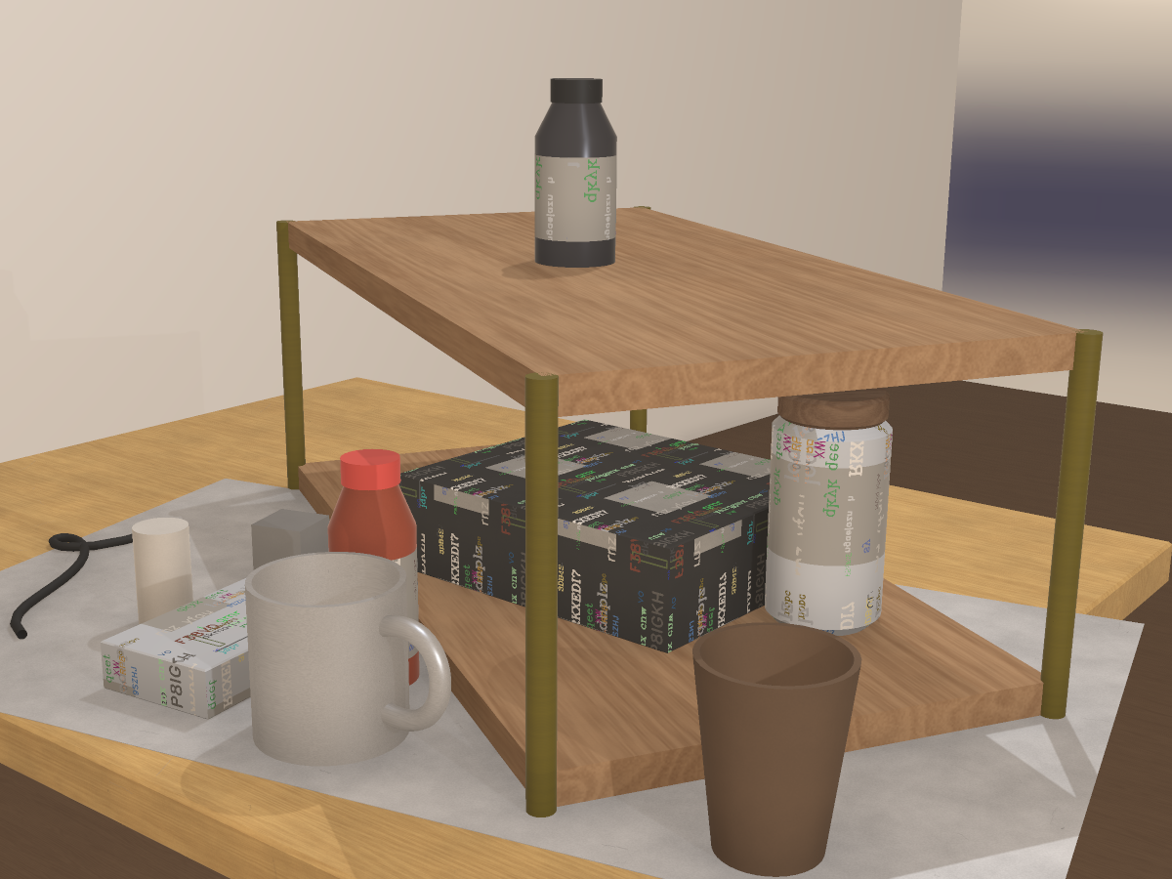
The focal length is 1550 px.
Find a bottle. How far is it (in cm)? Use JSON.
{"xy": [575, 178], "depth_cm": 88.1}
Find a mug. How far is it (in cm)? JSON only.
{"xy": [336, 658], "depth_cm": 70.0}
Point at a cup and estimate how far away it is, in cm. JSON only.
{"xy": [773, 740], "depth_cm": 60.1}
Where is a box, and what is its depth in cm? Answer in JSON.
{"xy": [621, 530], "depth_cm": 80.7}
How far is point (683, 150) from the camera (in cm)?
440.7
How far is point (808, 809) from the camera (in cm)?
61.6
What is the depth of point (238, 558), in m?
0.98
